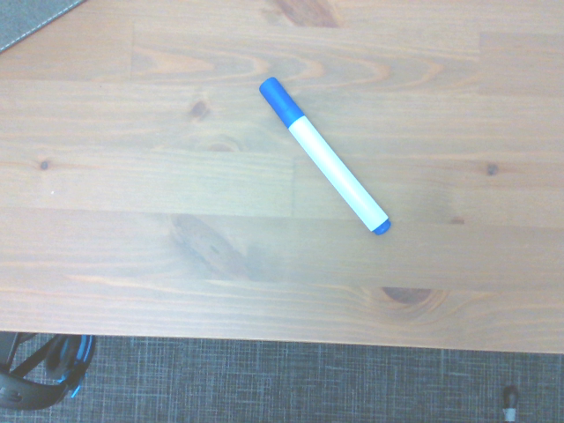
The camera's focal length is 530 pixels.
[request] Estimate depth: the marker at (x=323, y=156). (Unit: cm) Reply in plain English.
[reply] Looks like 36.8 cm.
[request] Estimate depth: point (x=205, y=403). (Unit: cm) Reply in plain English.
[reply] Looks like 103.3 cm.
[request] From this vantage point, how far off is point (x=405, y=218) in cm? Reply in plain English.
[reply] 38.1 cm or so.
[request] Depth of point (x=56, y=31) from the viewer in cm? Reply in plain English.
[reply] The camera is 39.1 cm from point (x=56, y=31).
